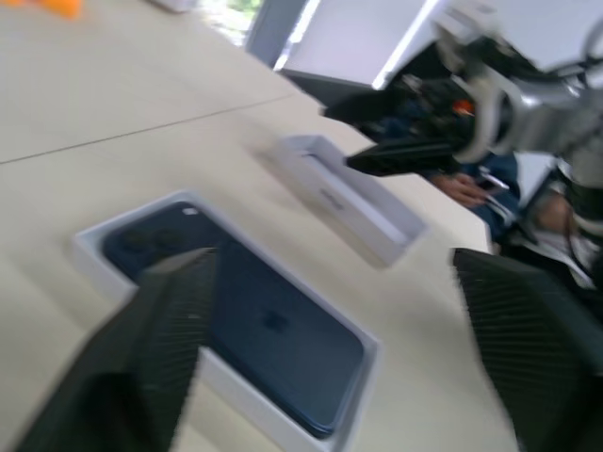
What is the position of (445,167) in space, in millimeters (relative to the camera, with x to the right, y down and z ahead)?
(109, -49, 284)

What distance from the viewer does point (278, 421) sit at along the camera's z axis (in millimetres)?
179

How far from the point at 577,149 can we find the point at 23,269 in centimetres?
37.9

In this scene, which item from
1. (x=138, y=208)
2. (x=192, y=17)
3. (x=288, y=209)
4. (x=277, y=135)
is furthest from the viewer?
(x=192, y=17)

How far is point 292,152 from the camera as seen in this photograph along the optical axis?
388mm

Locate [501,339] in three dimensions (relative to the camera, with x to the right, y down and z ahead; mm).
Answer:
(43, 23, 79)

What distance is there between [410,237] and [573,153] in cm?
17.2

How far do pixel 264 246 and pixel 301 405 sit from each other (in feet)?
0.422

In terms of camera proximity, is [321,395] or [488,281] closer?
[488,281]

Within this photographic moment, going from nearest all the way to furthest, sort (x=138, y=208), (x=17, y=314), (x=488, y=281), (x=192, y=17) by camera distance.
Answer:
(x=488, y=281), (x=17, y=314), (x=138, y=208), (x=192, y=17)

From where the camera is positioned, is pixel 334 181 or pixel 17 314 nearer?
pixel 17 314

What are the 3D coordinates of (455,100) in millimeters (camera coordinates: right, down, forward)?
(112, -96, 271)

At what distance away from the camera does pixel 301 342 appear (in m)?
0.220

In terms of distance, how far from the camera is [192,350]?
0.080 metres

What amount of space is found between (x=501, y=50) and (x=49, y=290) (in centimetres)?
32.9

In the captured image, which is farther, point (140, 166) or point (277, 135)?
point (277, 135)

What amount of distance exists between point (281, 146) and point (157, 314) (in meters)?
0.344

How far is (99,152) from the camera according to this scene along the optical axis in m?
0.266

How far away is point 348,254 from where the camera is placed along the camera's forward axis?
0.341 metres

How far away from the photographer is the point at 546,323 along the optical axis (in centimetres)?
6.8

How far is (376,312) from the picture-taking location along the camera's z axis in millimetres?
302

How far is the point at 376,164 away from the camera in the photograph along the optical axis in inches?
11.15

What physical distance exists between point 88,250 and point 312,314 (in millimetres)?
136
